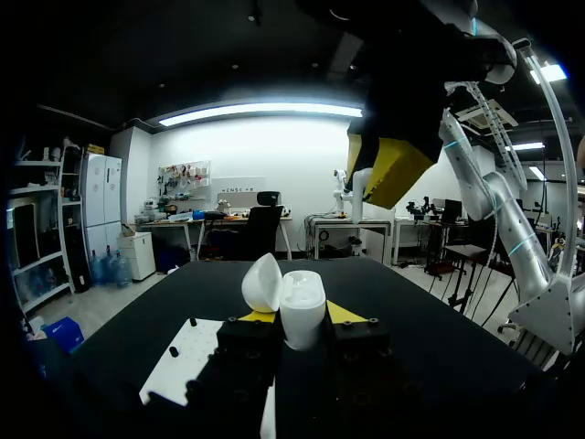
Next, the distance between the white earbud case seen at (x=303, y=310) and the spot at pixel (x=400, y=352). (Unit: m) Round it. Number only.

0.2

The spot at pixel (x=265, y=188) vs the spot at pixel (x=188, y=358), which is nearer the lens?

spot at pixel (x=188, y=358)

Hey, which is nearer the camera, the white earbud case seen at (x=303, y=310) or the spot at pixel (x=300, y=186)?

white earbud case seen at (x=303, y=310)

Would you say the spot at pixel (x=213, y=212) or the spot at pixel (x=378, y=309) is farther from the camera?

spot at pixel (x=213, y=212)

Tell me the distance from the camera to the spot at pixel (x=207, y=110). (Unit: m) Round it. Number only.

2.3

